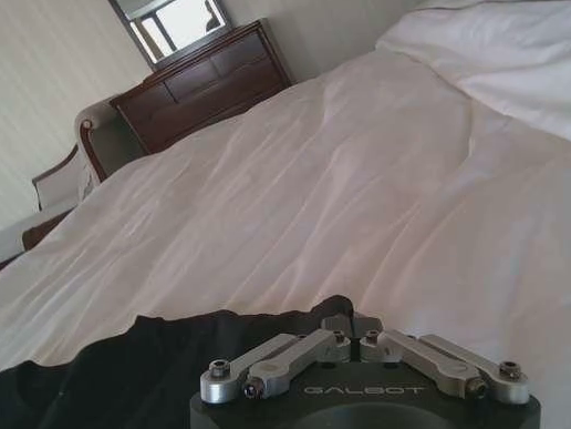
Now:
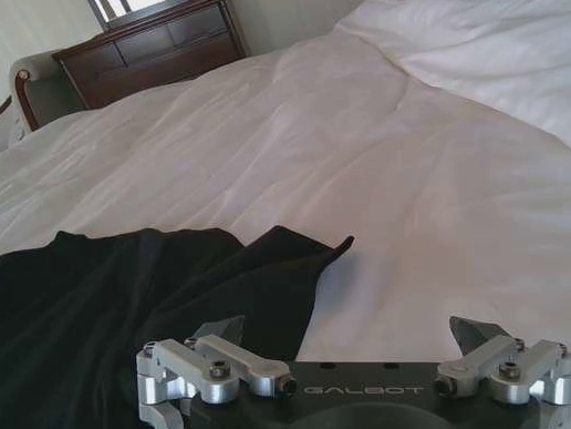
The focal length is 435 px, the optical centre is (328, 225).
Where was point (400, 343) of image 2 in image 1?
out of view
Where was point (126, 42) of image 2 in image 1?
[175, 80]
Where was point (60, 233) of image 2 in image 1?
[139, 317]
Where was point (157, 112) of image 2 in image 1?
[213, 158]
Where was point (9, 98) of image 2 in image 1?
[75, 146]
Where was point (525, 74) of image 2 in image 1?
out of view
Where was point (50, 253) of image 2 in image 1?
[131, 341]
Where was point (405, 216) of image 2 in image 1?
[512, 303]
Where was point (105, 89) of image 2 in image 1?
[159, 127]
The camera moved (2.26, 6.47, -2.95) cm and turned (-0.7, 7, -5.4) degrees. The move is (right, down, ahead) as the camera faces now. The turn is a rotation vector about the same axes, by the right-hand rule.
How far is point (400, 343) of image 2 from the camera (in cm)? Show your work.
Match in image 1: out of view, so can't triangulate
Estimated depth ~ 23.4 cm
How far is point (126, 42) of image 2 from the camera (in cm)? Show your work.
Match in image 1: (175, 80)
Lens distortion: small
With the camera's turn undone = (175, 80) rotated by (0.7, -7, 5.4) degrees = (127, 49)
Parallax in y = 49 - 42 = 7 px, too small to triangulate
Estimated depth ~ 270.4 cm
